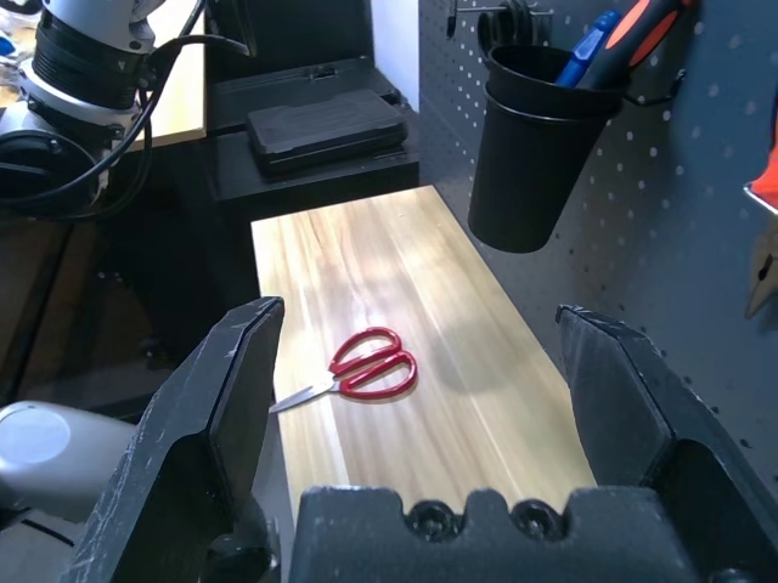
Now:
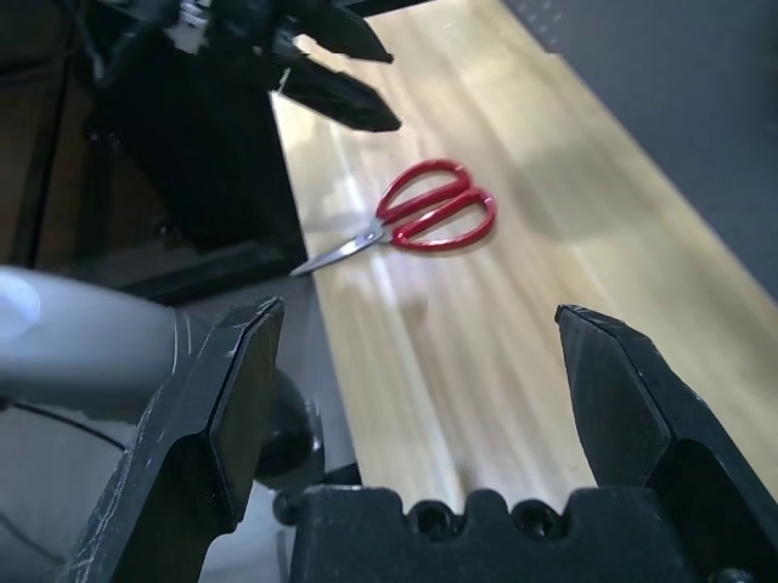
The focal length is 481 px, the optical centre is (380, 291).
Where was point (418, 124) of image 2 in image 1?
[366, 297]
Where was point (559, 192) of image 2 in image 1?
[465, 355]
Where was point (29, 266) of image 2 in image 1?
[16, 383]
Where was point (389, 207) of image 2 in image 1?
[339, 363]
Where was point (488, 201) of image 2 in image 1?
[412, 360]
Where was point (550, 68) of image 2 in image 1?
[468, 255]
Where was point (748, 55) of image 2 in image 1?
[568, 279]
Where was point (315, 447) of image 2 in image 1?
[273, 565]
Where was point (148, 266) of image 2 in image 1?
[130, 386]
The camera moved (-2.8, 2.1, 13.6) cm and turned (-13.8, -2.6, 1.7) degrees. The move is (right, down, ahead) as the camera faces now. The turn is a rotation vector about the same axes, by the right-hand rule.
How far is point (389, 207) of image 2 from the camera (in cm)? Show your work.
In image 1: (339, 363)
Lens distortion: small
Corrected for the turn = (339, 363) rotated by (13.8, 2.6, -1.7) degrees = (362, 247)
Disparity in y = 247 - 207 = 40 px
Pixels from centre = 247 - 291 = -44 px
Depth = (focal length · move down - pixels from centre · move ahead) / disparity = (481 · 2.1 - (-44) · 13.6) / 40 = (1010.1 - (-598.4)) / 40 = 1608.5 / 40 = 40.2 cm
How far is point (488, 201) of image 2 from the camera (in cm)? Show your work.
In image 1: (412, 360)
Lens distortion: small
Corrected for the turn = (412, 360) rotated by (13.8, 2.6, -1.7) degrees = (434, 242)
Disparity in x = 434 - 488 = -54 px
Pixels from centre = 434 - 380 = 54 px
Depth = (focal length · move right - pixels from centre · move ahead) / disparity = (481 · (-2.8) - 54 · 13.6) / (-54) = (-1346.8 - 734.4) / (-54) = -2081.2 / (-54) = 38.5 cm
